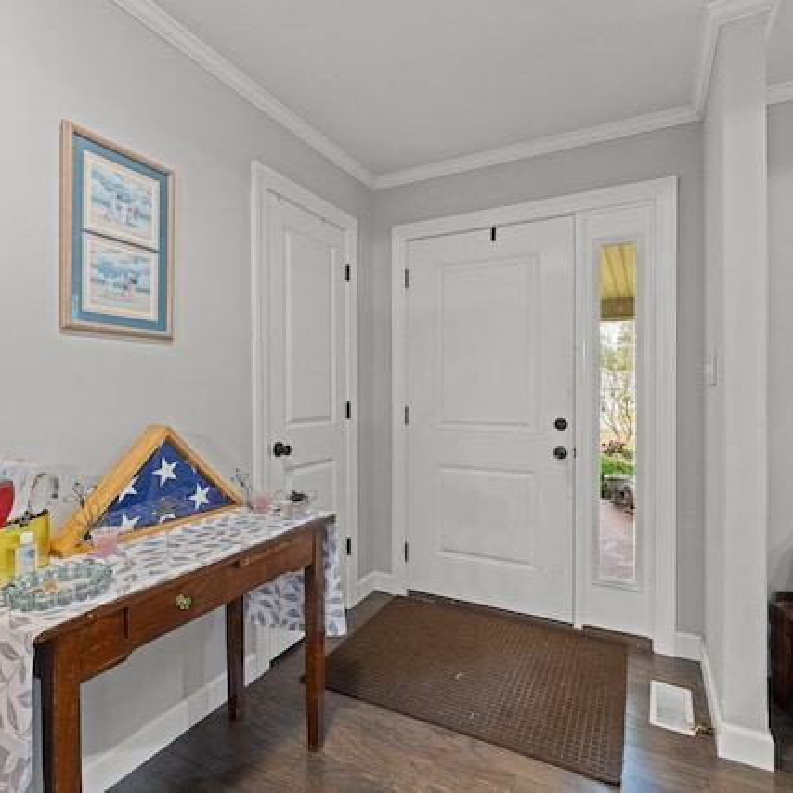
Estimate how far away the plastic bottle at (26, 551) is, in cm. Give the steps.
Edge pixels: (26, 531), (26, 573)
Physical size ≈ 10.2 cm
Size in the image = 573 - 531 = 42 px
Focal length ≈ 510 px
Depth = focal length * physical size / size in the image = 510 * 10.2 / 42 = 123.9 cm
